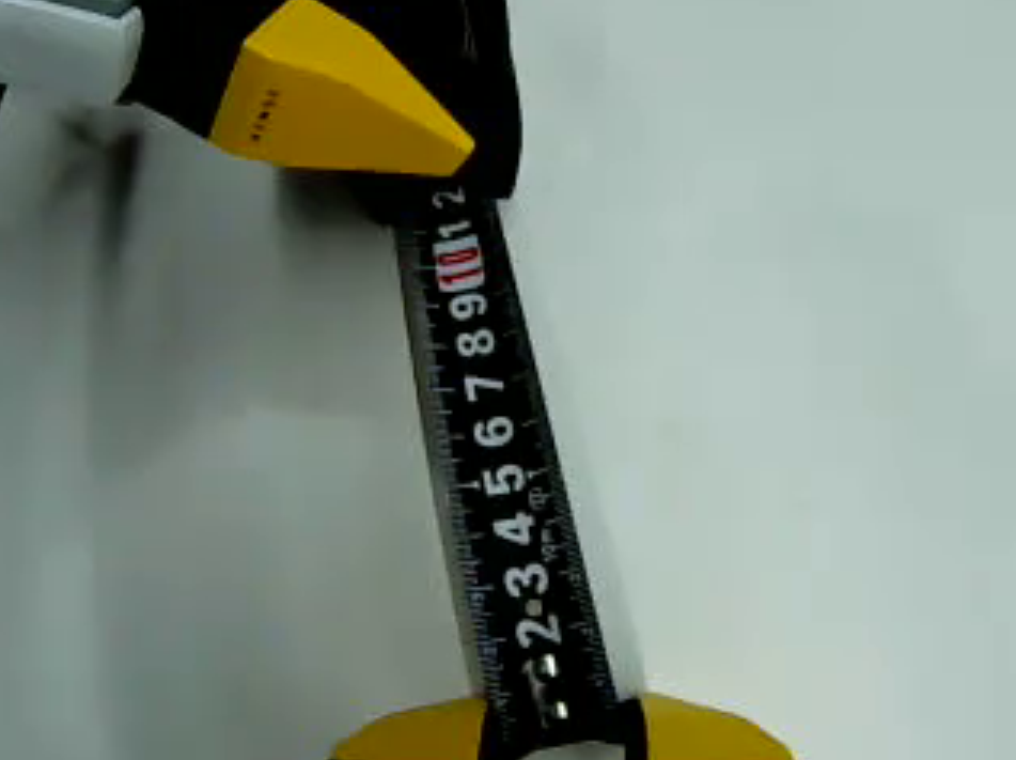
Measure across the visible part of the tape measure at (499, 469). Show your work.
Actual span ≈ 2.3 cm
Opposite edges: (435, 485), (557, 455)
Span in pixels = √((557 - 435)² + (485 - 455)²) = 126 px
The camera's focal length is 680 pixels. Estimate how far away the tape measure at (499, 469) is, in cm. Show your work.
Distance from the camera = focal length · actual span / span in pixels = 680 · 2.3 / 126 = 12.4 cm
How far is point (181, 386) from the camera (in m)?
0.157
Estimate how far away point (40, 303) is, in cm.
16.9
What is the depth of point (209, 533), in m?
0.143
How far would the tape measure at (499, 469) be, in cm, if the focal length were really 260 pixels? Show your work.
Distance from the camera = focal length · actual span / span in pixels = 260 · 2.3 / 126 = 4.7 cm
